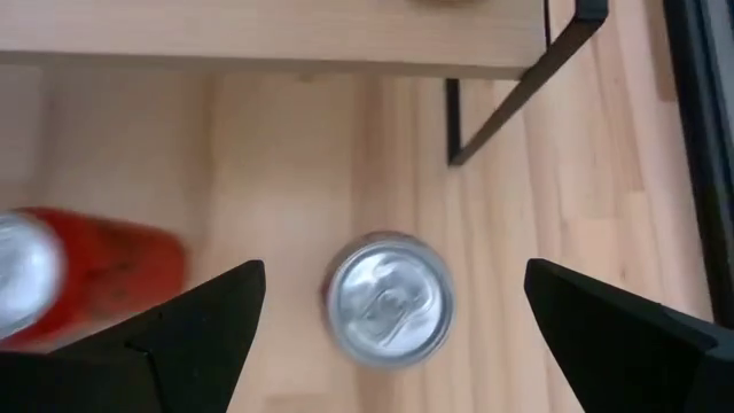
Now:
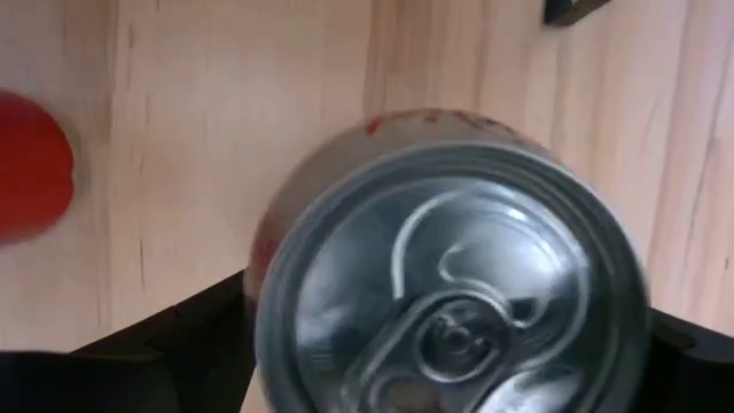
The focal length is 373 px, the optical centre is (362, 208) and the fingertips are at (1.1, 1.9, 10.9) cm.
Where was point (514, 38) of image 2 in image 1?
[433, 173]
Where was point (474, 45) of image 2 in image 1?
[411, 180]
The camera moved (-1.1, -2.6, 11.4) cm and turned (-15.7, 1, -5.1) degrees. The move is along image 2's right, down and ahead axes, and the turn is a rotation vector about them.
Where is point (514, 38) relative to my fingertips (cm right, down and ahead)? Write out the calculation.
Match in image 1: (433, 173)
Lens distortion: small
Corrected for the turn = (433, 173) rotated by (15.7, -1, 5.1) degrees = (438, 72)
Disparity in x = 438 - 514 = -76 px
Pixels from centre = 438 - 362 = 76 px
Depth = (focal length * move right - pixels from centre * move ahead) / disparity = (373 * (-1.1) - 76 * 11.4) / (-76) = (-410.3 - 866.4) / (-76) = -1276.7 / (-76) = 16.8 cm
Right of the camera ≈ 6.9 cm
Down from the camera ≈ -7.8 cm
From the fingertips = (right, down, depth) - fingertips = (6.9, -7.8, 16.8) - (1.1, 1.9, 10.9) = (5.8, -9.7, 5.9) cm
Between the fingers? no
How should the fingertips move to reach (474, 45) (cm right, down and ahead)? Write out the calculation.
Match in image 1: (411, 180)
Lens distortion: small
Corrected for the turn = (411, 180) rotated by (15.7, -1, 5.1) degrees = (414, 77)
Disparity in x = 414 - 474 = -60 px
Pixels from centre = 414 - 362 = 52 px
Depth = (focal length * move right - pixels from centre * move ahead) / disparity = (373 * (-1.1) - 52 * 11.4) / (-60) = (-410.3 - 592.8) / (-60) = -1003.1 / (-60) = 16.7 cm
Right of the camera = (x - centre x) * depth / focal length = (474 - 362) * 16.7 / 373 = 5.0 cm
Down from the camera = (y - centre y) * depth / focal length = (45 - 208) * 16.7 / 373 = -7.3 cm
From the fingertips = (right, down, depth) - fingertips = (5.0, -7.3, 16.7) - (1.1, 1.9, 10.9) = (3.9, -9.2, 5.8) cm
Between the fingers? no
